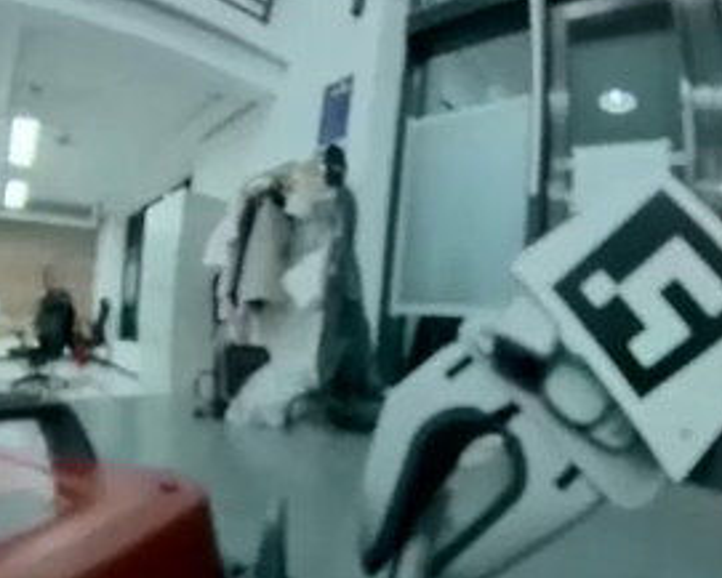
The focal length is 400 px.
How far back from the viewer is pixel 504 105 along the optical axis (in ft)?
7.092

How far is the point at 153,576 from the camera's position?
100 mm

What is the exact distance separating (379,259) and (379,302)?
24.4cm

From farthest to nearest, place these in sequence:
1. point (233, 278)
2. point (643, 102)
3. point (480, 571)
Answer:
point (233, 278)
point (643, 102)
point (480, 571)

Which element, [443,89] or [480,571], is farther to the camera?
[443,89]

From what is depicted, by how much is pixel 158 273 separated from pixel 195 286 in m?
0.409

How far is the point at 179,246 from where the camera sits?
2820 millimetres

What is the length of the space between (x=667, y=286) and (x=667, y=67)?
90.40 inches

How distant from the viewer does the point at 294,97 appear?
2896mm

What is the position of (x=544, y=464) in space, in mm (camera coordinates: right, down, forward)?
(73, 68, 138)

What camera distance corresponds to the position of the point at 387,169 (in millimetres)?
2413

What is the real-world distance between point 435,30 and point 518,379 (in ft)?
9.990

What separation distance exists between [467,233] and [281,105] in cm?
178.7

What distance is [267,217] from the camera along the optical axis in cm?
233.5

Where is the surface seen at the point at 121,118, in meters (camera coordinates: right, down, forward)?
(-2.100, -1.584, 3.354)

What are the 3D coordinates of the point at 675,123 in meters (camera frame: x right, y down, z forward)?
(1.382, -0.835, 1.532)

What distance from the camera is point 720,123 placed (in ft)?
4.499

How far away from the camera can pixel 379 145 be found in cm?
237.9

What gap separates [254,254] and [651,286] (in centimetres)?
226.6

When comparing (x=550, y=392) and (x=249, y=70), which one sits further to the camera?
(x=249, y=70)

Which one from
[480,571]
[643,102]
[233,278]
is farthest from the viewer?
[233,278]

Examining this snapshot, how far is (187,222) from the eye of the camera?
2892 mm

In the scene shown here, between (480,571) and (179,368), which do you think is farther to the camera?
(179,368)
